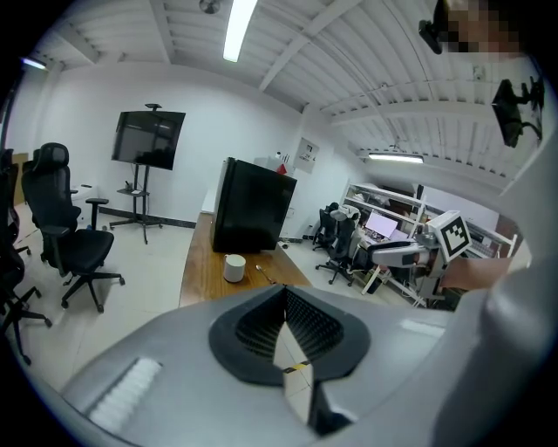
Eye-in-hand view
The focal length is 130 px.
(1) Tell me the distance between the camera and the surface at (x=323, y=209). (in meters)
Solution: 3.19 meters
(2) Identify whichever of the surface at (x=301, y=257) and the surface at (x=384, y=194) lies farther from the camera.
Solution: the surface at (x=384, y=194)
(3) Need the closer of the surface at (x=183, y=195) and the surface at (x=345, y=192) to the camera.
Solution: the surface at (x=183, y=195)
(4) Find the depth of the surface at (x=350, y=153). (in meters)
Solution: 3.07 meters
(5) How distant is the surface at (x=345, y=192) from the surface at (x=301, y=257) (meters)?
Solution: 2.30 meters
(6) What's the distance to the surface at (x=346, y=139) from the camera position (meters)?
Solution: 2.86 meters
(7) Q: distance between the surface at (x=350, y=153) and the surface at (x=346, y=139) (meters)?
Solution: 0.39 meters
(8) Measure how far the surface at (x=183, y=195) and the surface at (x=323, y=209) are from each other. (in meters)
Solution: 3.01 meters
